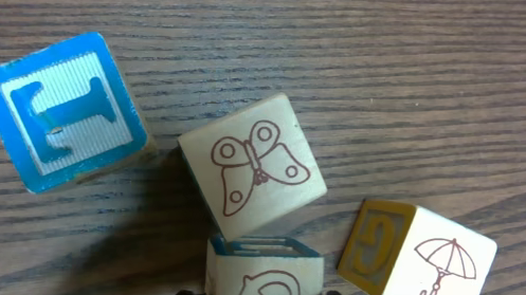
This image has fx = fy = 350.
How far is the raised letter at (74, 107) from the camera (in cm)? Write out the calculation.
True span: about 1.9 cm
Edges: (26, 129), (106, 93)
Apparent span = sqrt((106 - 26)^2 + (129 - 93)^2) = 88 px
Depth = focal length * true span / apparent span = 350 * 1.9 / 88 = 7.6 cm
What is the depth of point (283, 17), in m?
0.117
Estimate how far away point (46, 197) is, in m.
0.105
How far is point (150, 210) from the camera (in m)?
0.111
